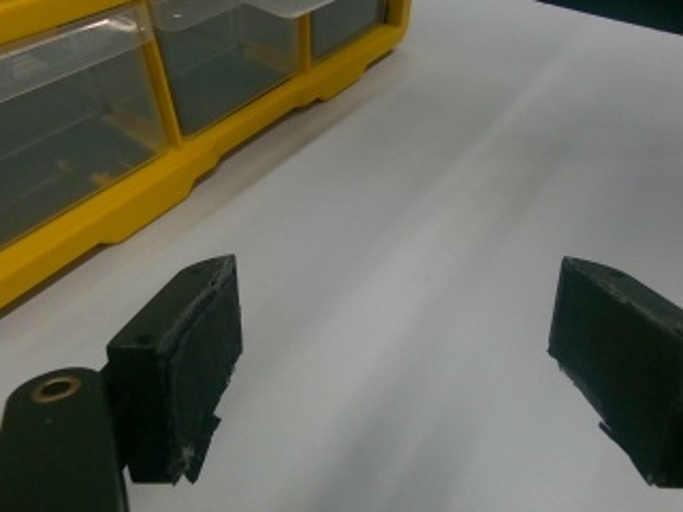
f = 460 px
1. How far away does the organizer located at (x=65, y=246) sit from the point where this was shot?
About 23.3 cm.
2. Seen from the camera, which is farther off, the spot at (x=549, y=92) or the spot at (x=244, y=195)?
The spot at (x=549, y=92).
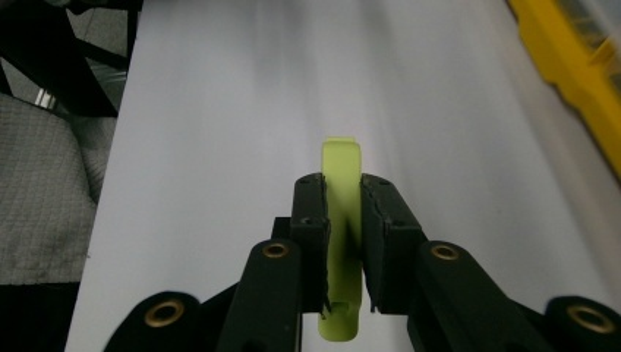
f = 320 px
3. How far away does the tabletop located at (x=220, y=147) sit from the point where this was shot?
About 22.3 cm.
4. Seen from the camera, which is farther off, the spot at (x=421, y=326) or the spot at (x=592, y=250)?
The spot at (x=592, y=250).
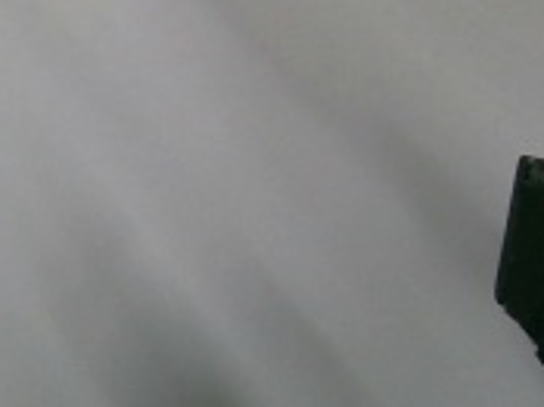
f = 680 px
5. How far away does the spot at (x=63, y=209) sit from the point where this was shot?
About 14.7 cm.
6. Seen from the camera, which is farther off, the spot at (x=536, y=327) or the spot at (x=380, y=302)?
The spot at (x=380, y=302).
